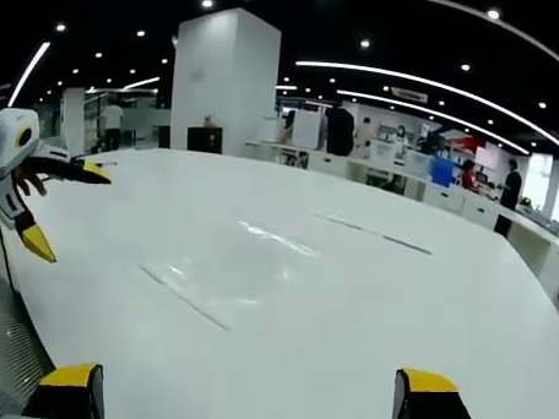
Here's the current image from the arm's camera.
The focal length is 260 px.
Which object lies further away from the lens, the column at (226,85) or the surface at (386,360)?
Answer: the column at (226,85)
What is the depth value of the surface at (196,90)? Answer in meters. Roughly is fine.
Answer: 2.33 meters
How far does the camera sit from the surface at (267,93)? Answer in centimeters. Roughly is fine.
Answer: 269 centimeters
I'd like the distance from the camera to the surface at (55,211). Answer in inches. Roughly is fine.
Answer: 17 inches
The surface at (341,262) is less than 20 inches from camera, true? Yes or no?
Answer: yes
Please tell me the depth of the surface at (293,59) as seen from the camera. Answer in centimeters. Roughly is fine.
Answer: 411 centimeters
